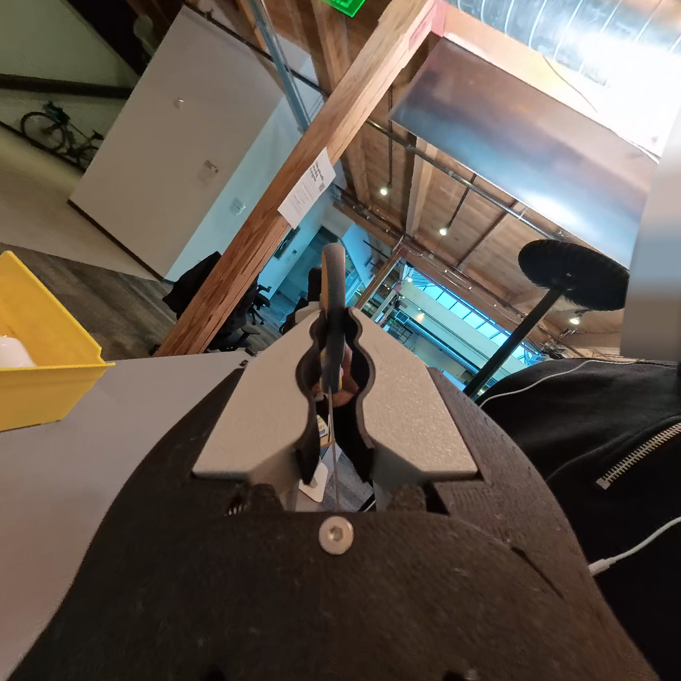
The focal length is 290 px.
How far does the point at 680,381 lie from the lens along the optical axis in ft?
0.862

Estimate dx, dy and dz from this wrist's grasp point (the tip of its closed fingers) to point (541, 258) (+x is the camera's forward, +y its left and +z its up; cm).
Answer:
(95.0, -77.4, 30.3)

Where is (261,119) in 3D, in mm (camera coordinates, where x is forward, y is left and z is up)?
(3668, 1018, 2839)

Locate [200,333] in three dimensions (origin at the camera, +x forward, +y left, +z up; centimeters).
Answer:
(176.4, 86.4, 4.3)

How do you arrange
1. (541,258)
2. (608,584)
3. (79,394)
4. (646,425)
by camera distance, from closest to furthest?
(608,584)
(646,425)
(79,394)
(541,258)

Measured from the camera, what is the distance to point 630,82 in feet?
3.648

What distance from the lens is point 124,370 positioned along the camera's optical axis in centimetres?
85.6

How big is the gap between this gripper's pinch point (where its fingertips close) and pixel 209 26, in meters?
5.756

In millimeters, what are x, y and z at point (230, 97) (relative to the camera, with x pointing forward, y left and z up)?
(3731, 1443, 3179)

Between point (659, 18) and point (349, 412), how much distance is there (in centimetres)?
175.1

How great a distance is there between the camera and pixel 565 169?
1576 mm

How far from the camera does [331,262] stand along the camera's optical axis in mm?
128

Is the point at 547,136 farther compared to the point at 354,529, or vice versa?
the point at 547,136

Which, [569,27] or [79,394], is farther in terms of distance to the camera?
[569,27]

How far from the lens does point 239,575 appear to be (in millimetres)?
45

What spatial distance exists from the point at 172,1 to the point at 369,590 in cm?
708.6

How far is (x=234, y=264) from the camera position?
1719mm

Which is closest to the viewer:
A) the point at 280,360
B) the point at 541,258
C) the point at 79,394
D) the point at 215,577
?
the point at 215,577

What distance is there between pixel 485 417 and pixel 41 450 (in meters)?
0.476

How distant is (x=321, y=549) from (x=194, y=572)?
2.0 cm

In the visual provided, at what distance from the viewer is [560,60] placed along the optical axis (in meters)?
1.202

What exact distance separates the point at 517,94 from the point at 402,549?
2.331 m

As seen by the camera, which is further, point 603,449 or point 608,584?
point 603,449

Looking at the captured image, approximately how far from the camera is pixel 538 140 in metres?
1.595

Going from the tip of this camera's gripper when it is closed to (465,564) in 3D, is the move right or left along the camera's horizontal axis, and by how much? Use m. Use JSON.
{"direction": "right", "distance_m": 0.020}

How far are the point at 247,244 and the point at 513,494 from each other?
1.848 metres

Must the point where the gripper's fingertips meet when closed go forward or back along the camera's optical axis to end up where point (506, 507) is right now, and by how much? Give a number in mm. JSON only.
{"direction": "back", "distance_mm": 95}
